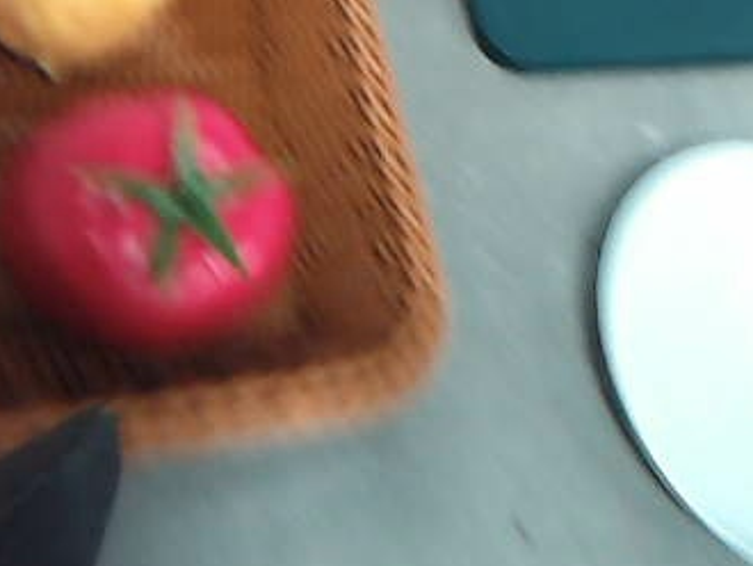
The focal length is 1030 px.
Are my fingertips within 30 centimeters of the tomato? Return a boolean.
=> True
